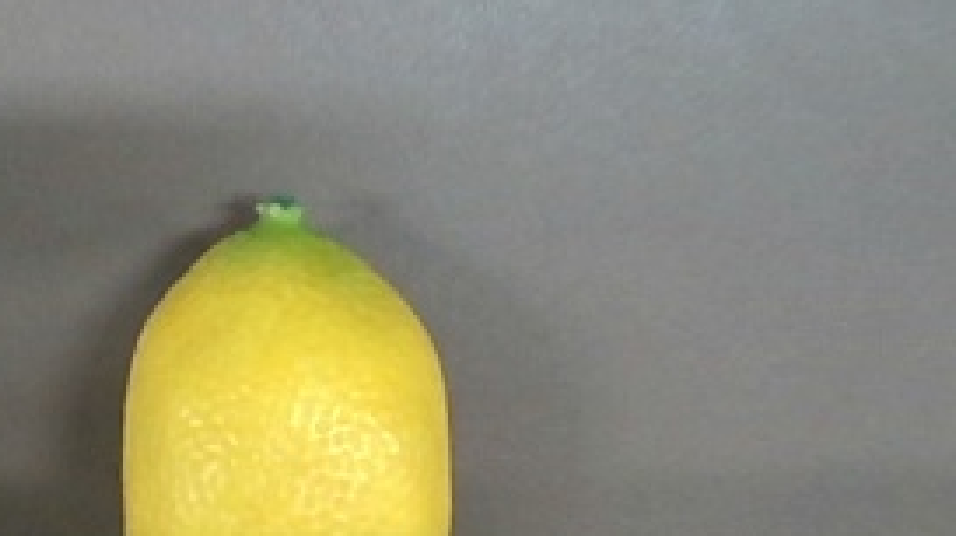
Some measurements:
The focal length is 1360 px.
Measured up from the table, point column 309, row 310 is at 4 cm.
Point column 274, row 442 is 6 cm above the table.
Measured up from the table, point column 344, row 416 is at 5 cm.
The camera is 27 cm above the table.
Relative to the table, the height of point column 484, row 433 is 0 cm.
